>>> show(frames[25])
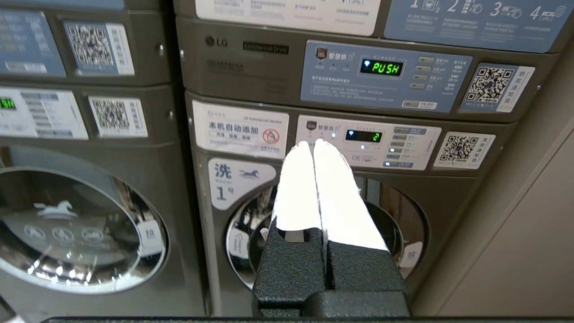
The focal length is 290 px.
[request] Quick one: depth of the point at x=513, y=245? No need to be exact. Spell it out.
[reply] Thirty inches
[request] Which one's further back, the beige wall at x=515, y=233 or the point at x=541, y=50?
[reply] The beige wall at x=515, y=233
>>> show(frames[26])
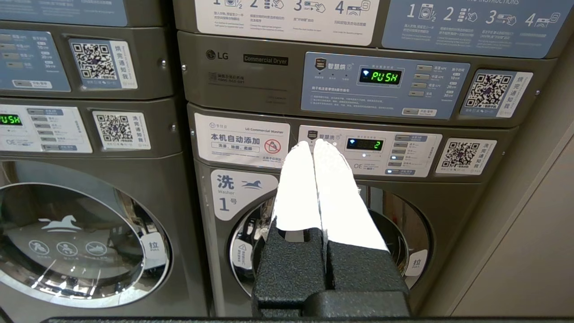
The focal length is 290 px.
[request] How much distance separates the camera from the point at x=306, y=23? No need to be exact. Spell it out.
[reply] Eighteen inches
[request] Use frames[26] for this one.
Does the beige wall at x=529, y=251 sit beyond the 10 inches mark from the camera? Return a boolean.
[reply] True
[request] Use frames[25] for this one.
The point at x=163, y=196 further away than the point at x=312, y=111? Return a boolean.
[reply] True
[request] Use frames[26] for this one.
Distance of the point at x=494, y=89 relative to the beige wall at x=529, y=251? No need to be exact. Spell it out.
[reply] Twenty inches
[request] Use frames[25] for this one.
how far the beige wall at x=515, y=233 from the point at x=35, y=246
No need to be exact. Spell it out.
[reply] Fifty-one inches
